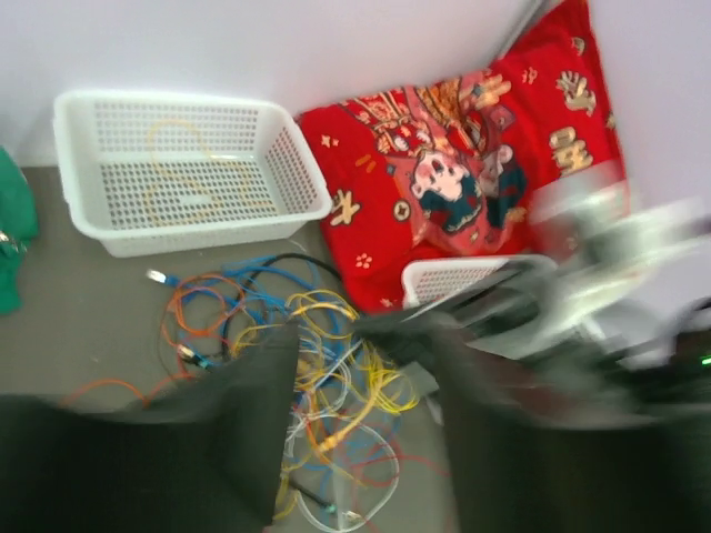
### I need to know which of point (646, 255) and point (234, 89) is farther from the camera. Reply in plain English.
Point (234, 89) is farther.

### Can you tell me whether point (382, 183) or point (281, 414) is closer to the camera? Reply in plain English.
Point (281, 414) is closer.

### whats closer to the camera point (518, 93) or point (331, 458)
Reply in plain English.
Should be point (331, 458).

